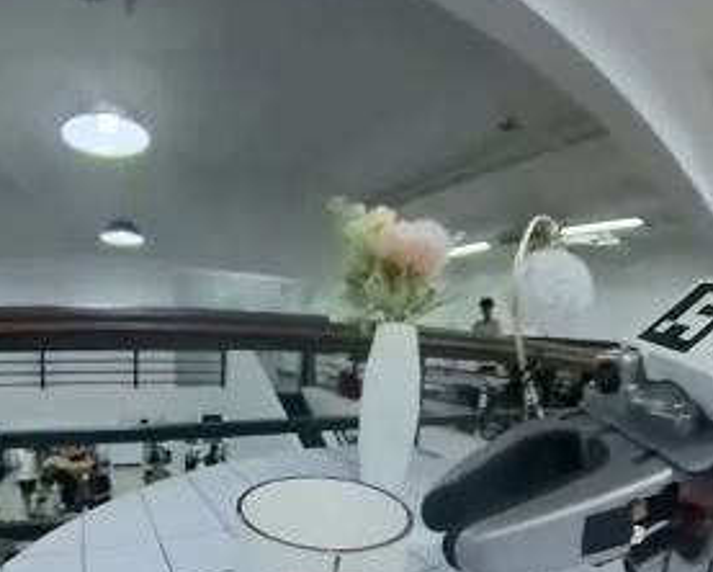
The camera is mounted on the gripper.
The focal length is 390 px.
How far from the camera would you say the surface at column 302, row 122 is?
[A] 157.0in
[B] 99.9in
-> [A] 157.0in
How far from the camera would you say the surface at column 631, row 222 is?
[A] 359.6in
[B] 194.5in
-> [B] 194.5in
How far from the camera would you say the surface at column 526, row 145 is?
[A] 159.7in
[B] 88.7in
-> [A] 159.7in
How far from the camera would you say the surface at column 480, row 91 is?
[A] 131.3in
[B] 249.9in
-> [A] 131.3in
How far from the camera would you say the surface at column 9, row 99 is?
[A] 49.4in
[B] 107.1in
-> [B] 107.1in
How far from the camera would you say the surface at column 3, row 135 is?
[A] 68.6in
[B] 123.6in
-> [B] 123.6in
